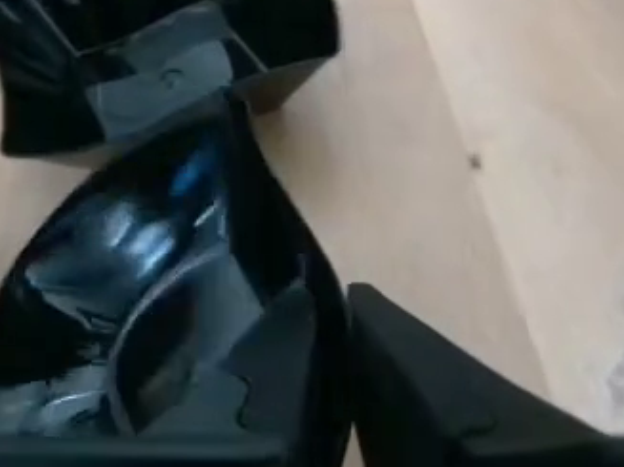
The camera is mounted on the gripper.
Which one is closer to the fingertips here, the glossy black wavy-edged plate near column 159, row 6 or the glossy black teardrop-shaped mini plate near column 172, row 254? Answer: The glossy black teardrop-shaped mini plate.
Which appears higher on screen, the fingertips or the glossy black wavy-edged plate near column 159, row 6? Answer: The glossy black wavy-edged plate near column 159, row 6.
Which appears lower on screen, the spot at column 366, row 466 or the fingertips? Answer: The spot at column 366, row 466.
